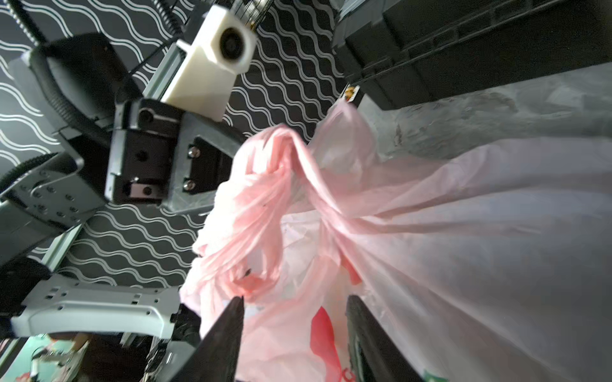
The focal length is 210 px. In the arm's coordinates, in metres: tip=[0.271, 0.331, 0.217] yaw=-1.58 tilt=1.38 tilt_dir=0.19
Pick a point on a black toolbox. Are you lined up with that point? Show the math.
Black toolbox: at (419, 51)
Where the gripper would land if lowered vertically: (462, 376)
Offset right in the picture ≈ 0.136 m, ignoring height (the point only appears left of the landing spot because of the viewpoint)
Offset up in the picture ≈ 0.287 m
Picture right, in the arm's axes = (cos(yaw), sin(yaw)) = (cos(-1.58), sin(-1.58)) = (-0.009, -1.000)
Picture up, in the arm's axes = (-sin(yaw), cos(yaw)) = (1.000, -0.009)
Move = offset right × picture right + offset up × picture up = 0.136 × (-0.009, -1.000) + 0.287 × (1.000, -0.009) = (0.286, -0.139) m
Goal = tip + move = (0.271, 0.331) + (0.286, -0.139) = (0.557, 0.192) m
Distance to move = √(0.286² + (-0.139)²) = 0.318 m
Lined up (within 0.02 m)? 0.318 ≥ 0.02, so no
